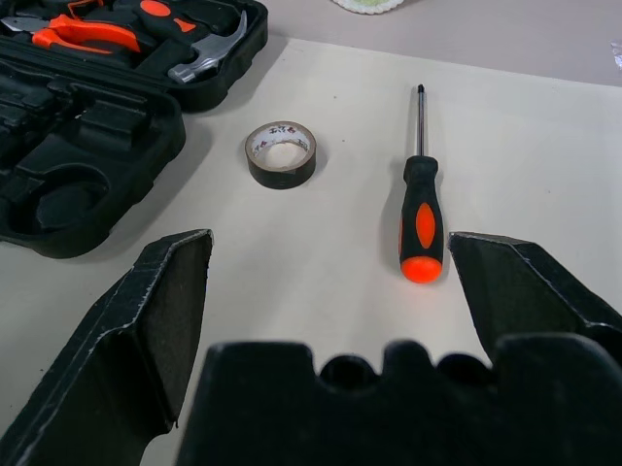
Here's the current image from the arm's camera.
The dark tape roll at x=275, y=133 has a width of 46 mm.
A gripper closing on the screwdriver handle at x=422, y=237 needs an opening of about 22 mm.
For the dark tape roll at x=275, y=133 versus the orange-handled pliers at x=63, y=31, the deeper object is the orange-handled pliers.
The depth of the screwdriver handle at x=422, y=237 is 208 mm.
